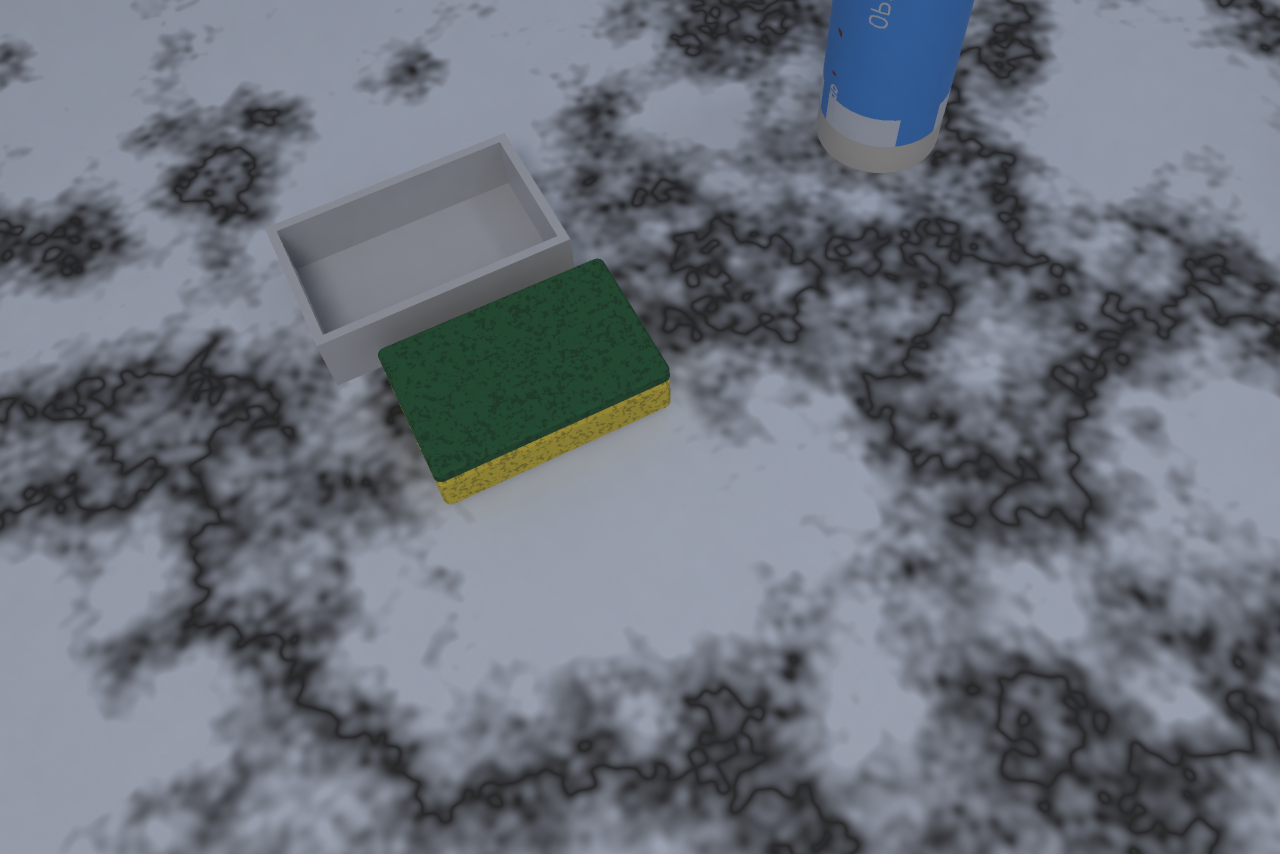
### What depth would a depth sensor at the camera report for the surface at [825, 7]? In inches, please. Just the number.
19.9

### If I'm looking through this camera, how far away is the surface at [116, 9]? In inches, please. Just the number.
20.6

### Identify whichever of the tray at [418, 252] and the surface at [729, 652] lies farther from the camera.
tray at [418, 252]

### I want the one farther from the camera, the surface at [414, 230] or the sponge at [526, 379].
surface at [414, 230]

### which is nearer, the surface at [1121, 838] or the surface at [1017, 210]
surface at [1121, 838]

### Determine the distance from the sponge at [526, 379] to the surface at [1017, 210]. In inches, please. Just the number.
8.3

### How far off is the surface at [629, 335] from whoever took this picture? In inches, please. Just the number.
15.4

### Estimate the real-world distance between the surface at [116, 9] and the tray at [418, 252]. In inches, please. Just the number.
8.7

